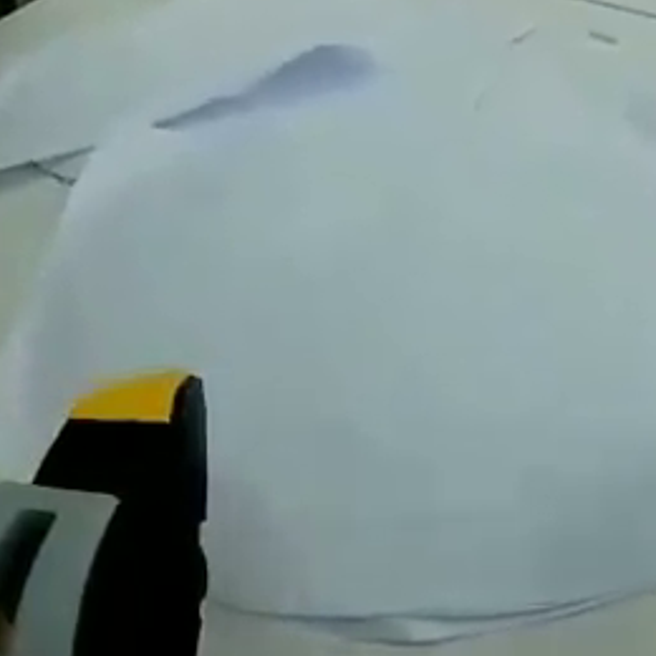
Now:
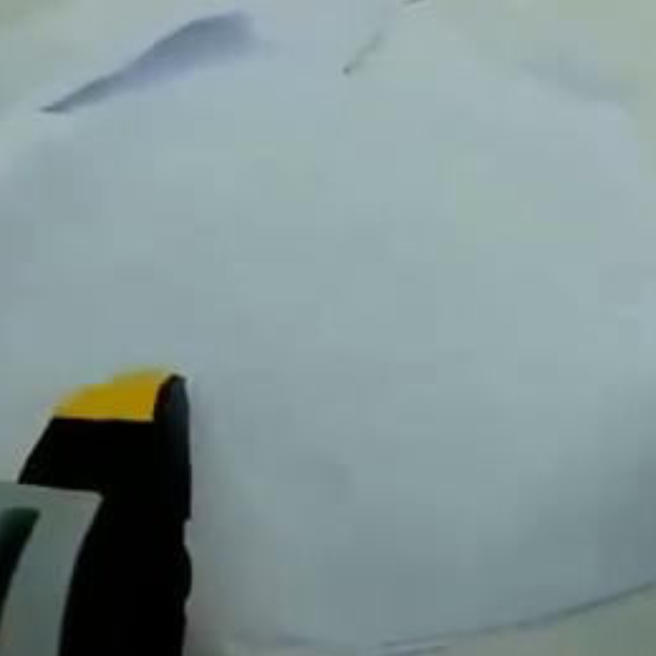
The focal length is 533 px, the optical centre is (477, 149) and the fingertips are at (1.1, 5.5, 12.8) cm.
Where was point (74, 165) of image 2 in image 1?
[197, 182]
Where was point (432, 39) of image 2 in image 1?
[537, 80]
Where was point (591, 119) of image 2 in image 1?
out of view
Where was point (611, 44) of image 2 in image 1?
out of view
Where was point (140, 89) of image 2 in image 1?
[254, 111]
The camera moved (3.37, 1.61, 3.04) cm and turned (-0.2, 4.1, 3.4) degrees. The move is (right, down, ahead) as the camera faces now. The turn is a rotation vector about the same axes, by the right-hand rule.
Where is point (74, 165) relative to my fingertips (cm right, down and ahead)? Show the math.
In image 1: (197, 182)
Lens distortion: too large to triangulate
Depth ≈ 17.9 cm
Right of the camera ≈ -17.2 cm
Down from the camera ≈ 0.7 cm
Offset = (right, down, depth) - fingertips = (-17.2, 0.7, 17.9) - (1.1, 5.5, 12.8) = (-18.3, -4.8, 5.1) cm
Would the fingertips close on that exact spot? no
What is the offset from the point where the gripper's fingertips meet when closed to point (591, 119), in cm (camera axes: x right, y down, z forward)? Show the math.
In image 1: out of view, so can't triangulate
Depth ≈ 20.9 cm
Right of the camera = (x - centre x) · depth / focal length = (591 - 477) · 20.9 / 533 = 4.5 cm
Down from the camera = (y - centre y) · depth / focal length = (119 - 149) · 20.9 / 533 = -1.2 cm
Offset = (right, down, depth) - fingertips = (4.5, -1.2, 20.9) - (1.1, 5.5, 12.8) = (3.4, -6.7, 8.1) cm
Would the fingertips close on that exact spot? no
